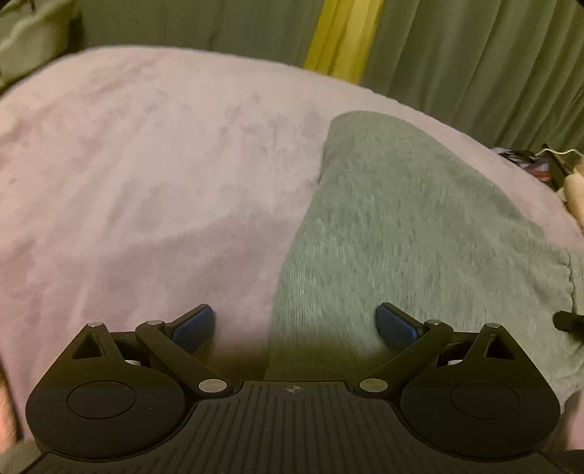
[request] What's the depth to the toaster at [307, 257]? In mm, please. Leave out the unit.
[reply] not in view
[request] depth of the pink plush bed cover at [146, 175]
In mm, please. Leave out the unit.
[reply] 204
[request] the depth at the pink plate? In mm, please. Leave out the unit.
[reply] no pink plate visible
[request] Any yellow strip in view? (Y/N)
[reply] Y
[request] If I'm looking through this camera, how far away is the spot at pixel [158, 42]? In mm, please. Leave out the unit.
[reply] 861
